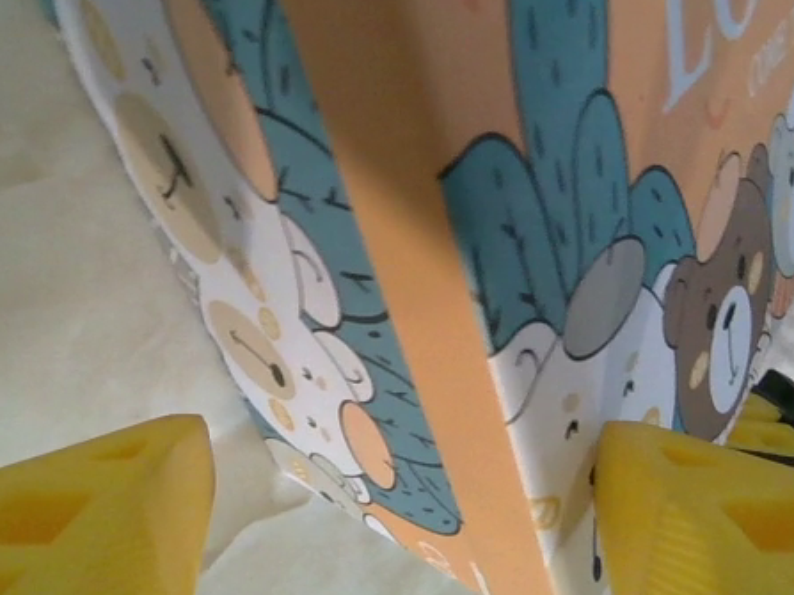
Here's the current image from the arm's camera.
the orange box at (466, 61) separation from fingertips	6 centimetres
